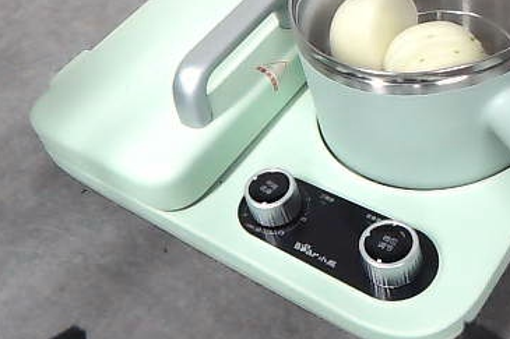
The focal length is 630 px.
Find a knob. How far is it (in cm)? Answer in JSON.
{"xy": [389, 242], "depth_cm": 34.7}
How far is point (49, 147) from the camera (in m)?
0.48
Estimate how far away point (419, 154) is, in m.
0.36
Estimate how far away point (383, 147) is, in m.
0.37
